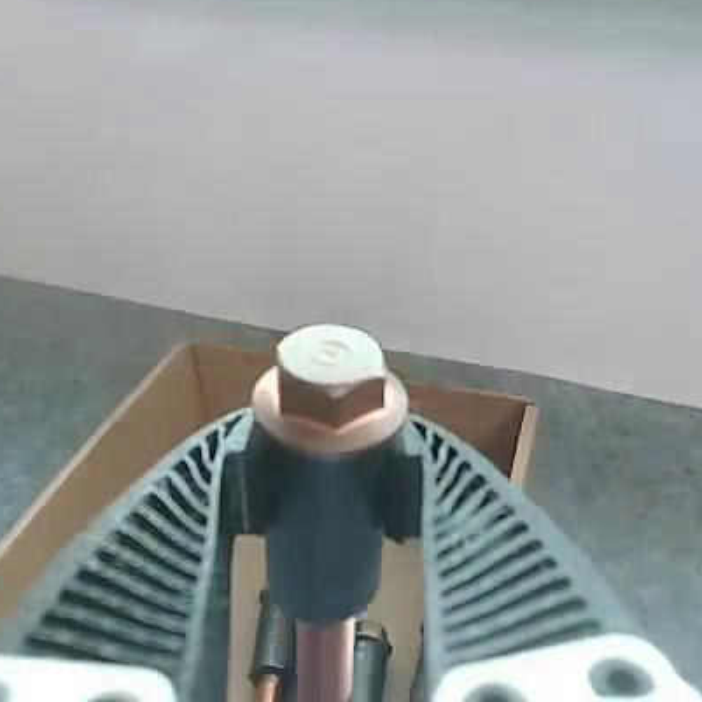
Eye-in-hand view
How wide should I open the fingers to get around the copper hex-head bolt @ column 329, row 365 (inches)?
Around 0.6 inches
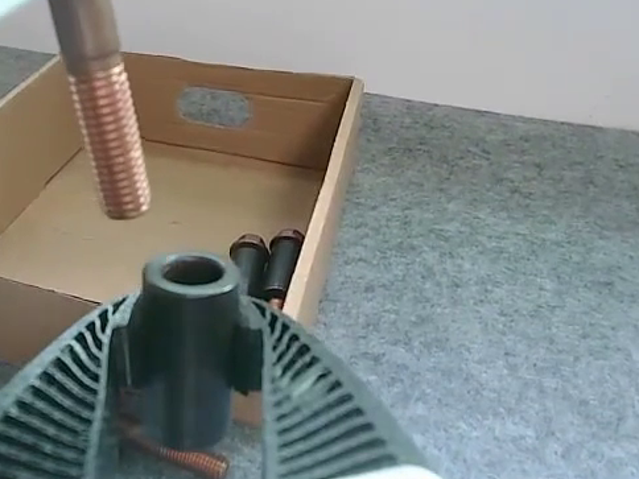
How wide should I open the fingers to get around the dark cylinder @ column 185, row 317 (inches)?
Around 0.7 inches
